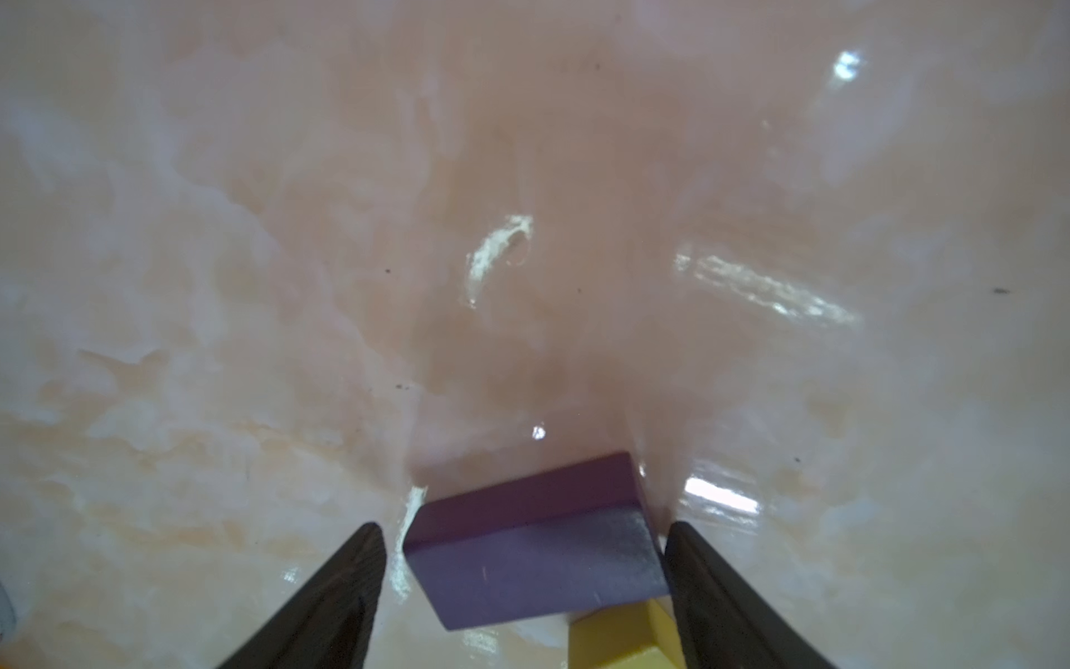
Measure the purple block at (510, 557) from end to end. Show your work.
True size ~ 5.9 cm
Edges: (419, 582), (647, 522)
Size in pixels = sqrt((647 - 419)**2 + (582 - 522)**2) = 236 px
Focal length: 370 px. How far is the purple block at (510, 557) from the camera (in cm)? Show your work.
Depth = focal length * true size / size in pixels = 370 * 5.9 / 236 = 9.2 cm
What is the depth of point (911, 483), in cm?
8.7
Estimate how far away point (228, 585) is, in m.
0.129
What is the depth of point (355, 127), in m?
0.077
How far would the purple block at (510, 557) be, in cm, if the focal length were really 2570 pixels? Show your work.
Depth = focal length * true size / size in pixels = 2570 * 5.9 / 236 = 64.3 cm
